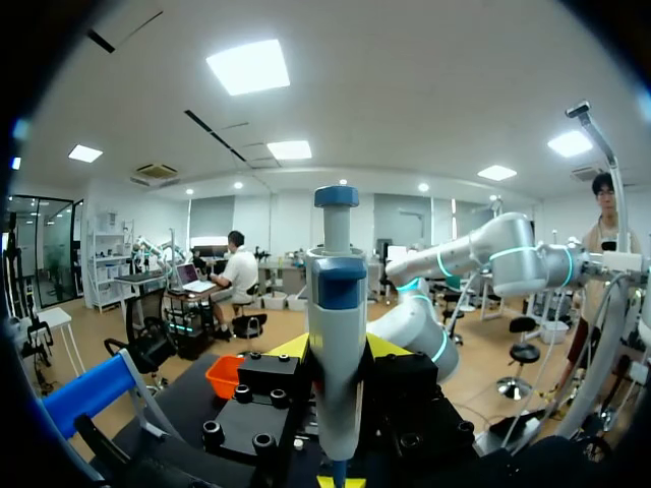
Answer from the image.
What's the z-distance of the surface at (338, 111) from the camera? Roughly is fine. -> The surface at (338, 111) sits about 197 centimeters away.
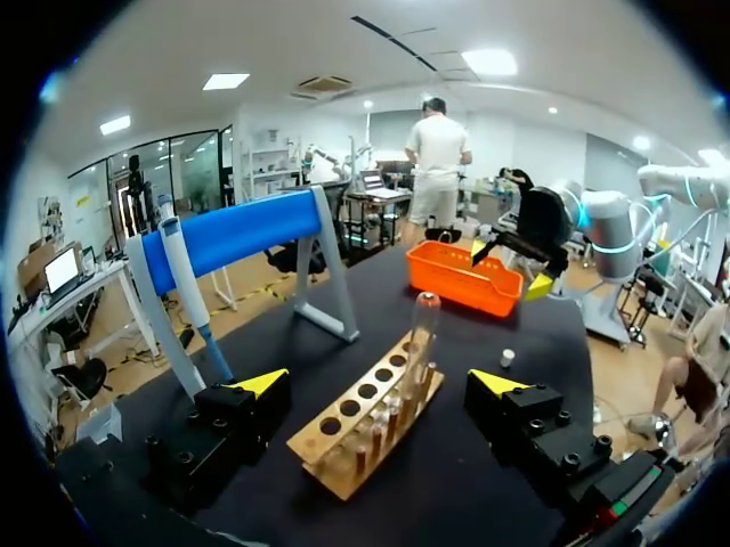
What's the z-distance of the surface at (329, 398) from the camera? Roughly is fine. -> The surface at (329, 398) sits about 33 centimeters away.
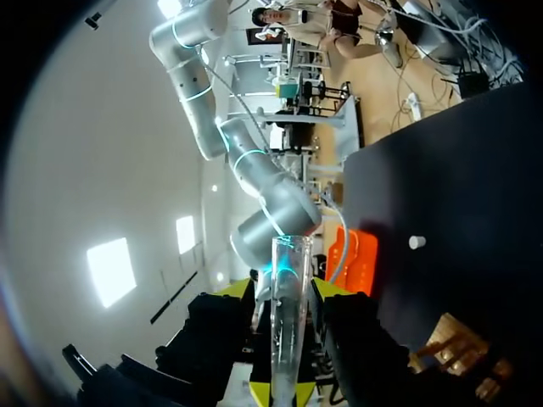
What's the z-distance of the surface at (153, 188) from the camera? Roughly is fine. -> The surface at (153, 188) sits about 202 centimeters away.
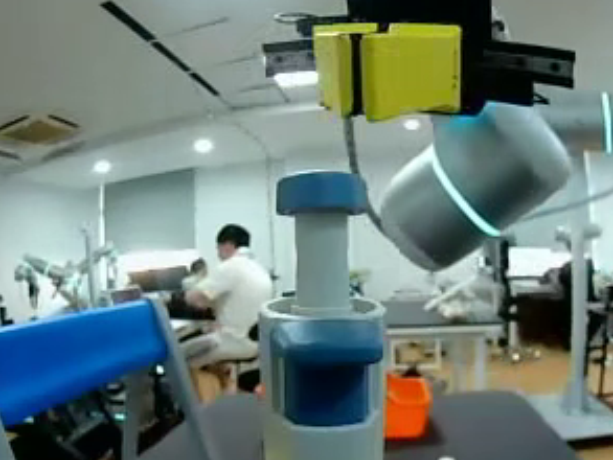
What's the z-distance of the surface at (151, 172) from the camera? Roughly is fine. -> The surface at (151, 172) sits about 591 centimeters away.
